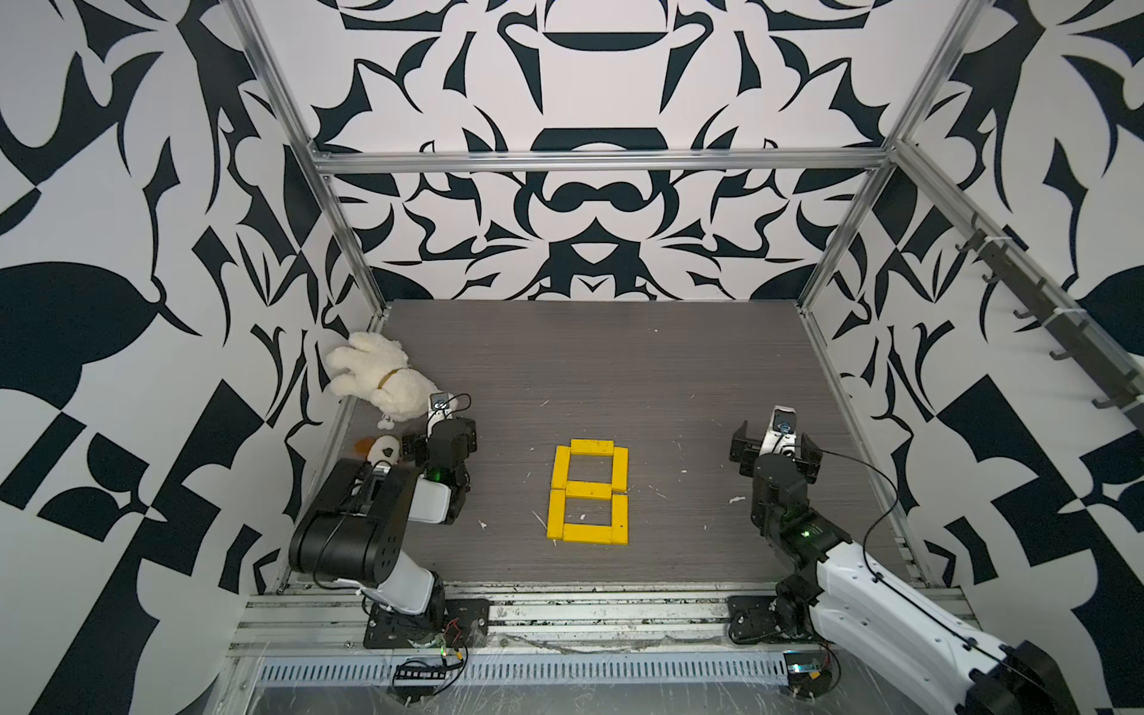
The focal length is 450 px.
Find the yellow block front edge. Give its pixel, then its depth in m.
(575, 534), 0.845 m
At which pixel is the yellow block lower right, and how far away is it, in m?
(619, 506), 0.877 m
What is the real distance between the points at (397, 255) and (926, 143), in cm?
118.2
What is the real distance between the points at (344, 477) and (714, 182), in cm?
92.2
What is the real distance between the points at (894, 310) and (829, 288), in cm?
23.7
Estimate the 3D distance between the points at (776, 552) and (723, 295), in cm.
77.2
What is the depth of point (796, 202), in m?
1.05
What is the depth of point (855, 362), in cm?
103.9
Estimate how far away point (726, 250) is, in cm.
114.7
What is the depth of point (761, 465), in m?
0.65
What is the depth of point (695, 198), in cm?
104.4
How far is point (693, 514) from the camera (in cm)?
87.9
